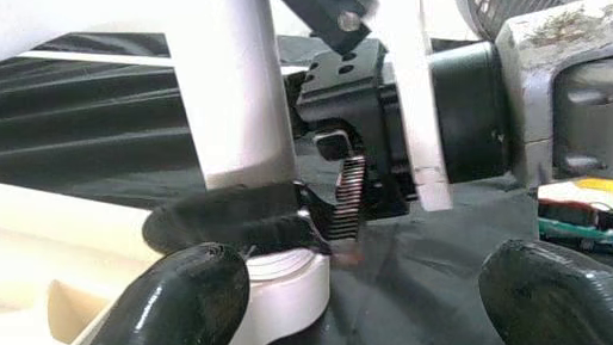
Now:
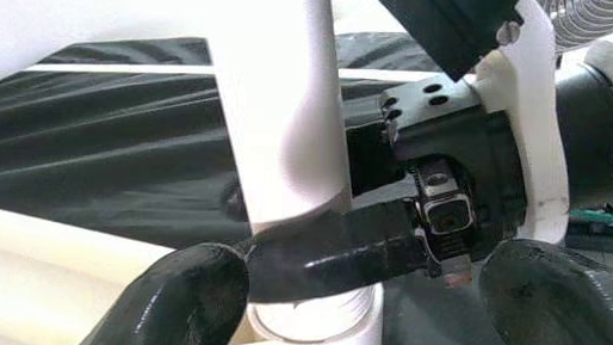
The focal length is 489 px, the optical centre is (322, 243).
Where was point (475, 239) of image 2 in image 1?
moved
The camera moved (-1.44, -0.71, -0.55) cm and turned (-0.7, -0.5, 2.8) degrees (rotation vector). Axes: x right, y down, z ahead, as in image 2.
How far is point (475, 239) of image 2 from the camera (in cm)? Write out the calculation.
Same point in image 1: it moved, so can't triangulate
Depth by eye: about 14.5 cm
